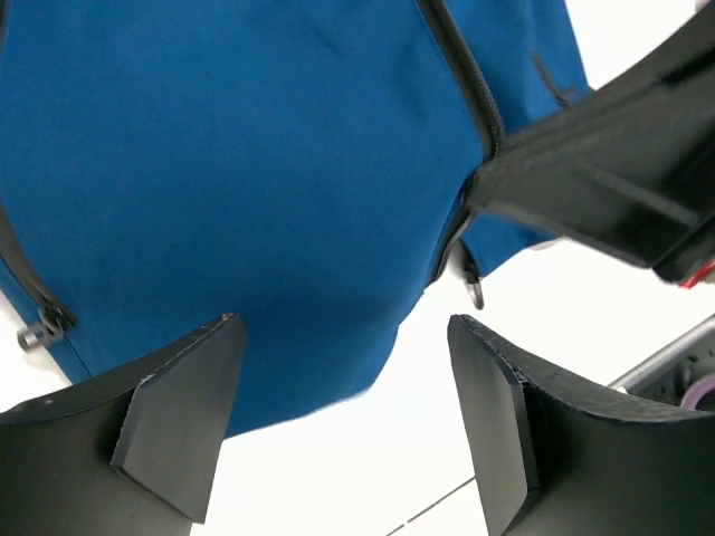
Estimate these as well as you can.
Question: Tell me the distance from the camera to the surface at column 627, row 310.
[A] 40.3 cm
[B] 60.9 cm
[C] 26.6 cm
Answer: [A]

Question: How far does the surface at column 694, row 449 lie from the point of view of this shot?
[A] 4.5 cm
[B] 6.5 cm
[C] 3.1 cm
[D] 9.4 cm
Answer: [A]

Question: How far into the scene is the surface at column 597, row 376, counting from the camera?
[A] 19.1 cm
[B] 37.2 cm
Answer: [B]

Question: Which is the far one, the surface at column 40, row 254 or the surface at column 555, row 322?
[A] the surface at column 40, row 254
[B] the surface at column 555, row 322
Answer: [B]

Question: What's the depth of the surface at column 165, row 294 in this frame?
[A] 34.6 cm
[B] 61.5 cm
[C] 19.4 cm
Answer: [C]

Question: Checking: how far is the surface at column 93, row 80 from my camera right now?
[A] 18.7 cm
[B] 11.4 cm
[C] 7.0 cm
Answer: [A]

